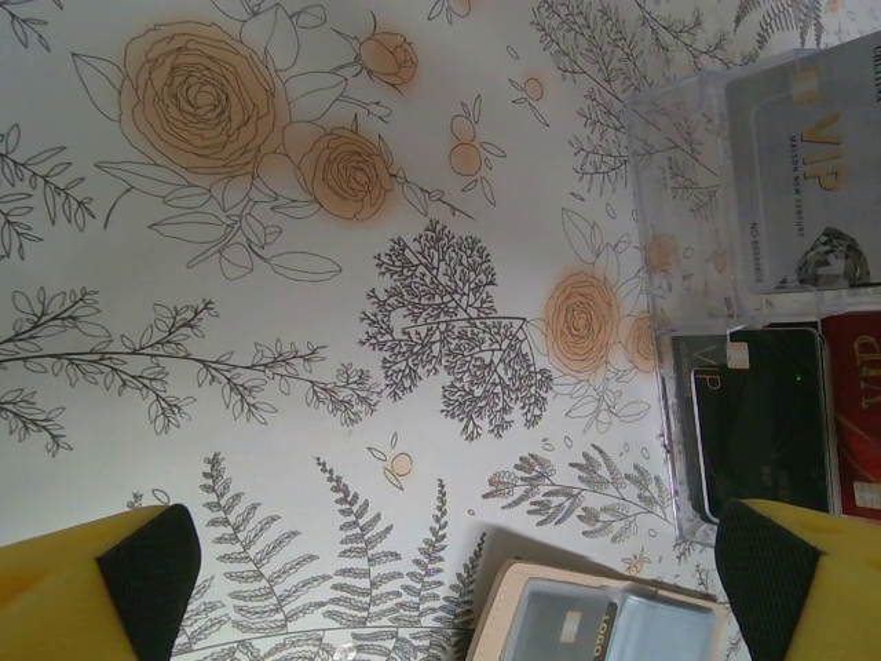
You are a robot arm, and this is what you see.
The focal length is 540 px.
If fog creeps into the image from the top edge, which of the white VIP card at pixel (805, 113) or the black card at pixel (763, 420) is swallowed first?
the white VIP card
If one sentence says the black card at pixel (763, 420) is not left of centre and another says the black card at pixel (763, 420) is not right of centre, which sentence is wrong, the second or the first?
the second
